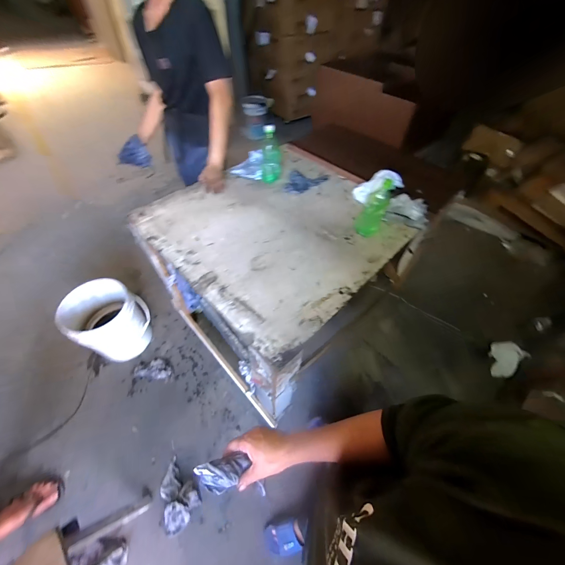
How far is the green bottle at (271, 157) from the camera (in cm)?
101.7
